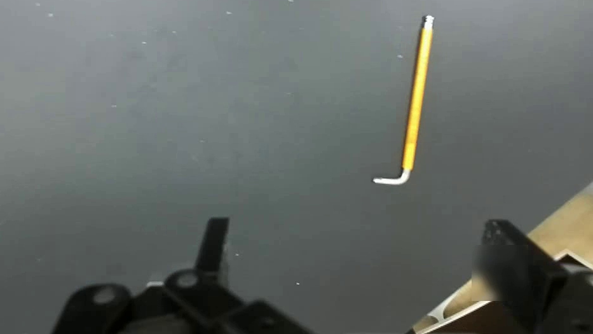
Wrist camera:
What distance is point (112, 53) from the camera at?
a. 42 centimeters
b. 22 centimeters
a. 42 centimeters
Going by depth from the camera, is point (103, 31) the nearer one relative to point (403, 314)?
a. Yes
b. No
a. Yes
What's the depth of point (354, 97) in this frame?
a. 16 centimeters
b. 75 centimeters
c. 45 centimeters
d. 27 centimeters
c. 45 centimeters
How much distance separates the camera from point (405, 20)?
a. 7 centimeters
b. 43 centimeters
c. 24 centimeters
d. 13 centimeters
b. 43 centimeters
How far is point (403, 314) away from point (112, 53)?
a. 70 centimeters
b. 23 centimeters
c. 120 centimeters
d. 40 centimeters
d. 40 centimeters
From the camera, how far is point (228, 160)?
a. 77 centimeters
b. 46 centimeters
b. 46 centimeters
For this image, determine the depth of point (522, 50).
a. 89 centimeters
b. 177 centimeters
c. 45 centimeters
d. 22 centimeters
c. 45 centimeters
